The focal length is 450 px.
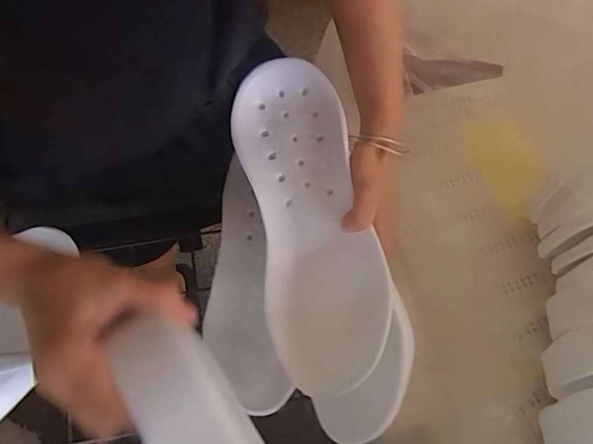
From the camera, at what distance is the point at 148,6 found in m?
0.241

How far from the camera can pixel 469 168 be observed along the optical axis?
55.0cm

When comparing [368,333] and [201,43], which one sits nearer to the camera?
[201,43]

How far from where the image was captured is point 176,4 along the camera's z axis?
249mm

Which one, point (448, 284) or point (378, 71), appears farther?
point (448, 284)

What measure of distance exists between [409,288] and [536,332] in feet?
0.469

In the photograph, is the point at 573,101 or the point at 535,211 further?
the point at 535,211

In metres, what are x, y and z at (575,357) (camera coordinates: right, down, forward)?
(0.251, 0.122, 0.408)

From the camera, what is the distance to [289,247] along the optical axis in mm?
413

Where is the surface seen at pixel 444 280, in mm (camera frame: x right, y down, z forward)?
(155, 61, 476)

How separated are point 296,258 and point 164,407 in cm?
19.2

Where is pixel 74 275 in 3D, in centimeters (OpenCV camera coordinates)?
(-13.6, 3.3, 27.7)

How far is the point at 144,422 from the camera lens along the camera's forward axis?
241 mm

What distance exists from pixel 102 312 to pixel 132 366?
0.039m

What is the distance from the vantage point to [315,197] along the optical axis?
0.416 m

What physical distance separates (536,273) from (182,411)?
1.353 feet

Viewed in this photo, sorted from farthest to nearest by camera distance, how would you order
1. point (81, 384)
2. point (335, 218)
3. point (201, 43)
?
1. point (335, 218)
2. point (201, 43)
3. point (81, 384)

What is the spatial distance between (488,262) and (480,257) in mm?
11

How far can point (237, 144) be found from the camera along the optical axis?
413 mm

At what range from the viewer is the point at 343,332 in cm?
38.3

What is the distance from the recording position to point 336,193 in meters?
0.410

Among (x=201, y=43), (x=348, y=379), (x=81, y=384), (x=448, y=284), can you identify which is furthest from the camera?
(x=448, y=284)

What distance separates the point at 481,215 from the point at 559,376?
182mm
